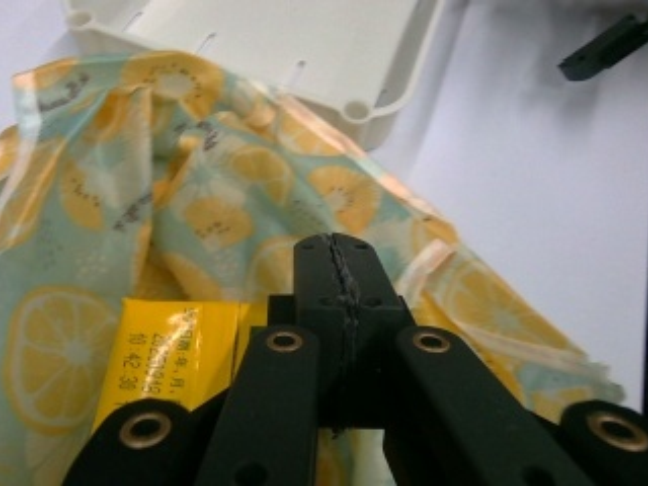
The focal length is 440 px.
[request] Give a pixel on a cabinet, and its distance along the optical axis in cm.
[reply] I can't tell, because I don't see any cabinet.
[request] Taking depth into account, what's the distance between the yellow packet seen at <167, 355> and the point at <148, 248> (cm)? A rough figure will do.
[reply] 8 centimeters
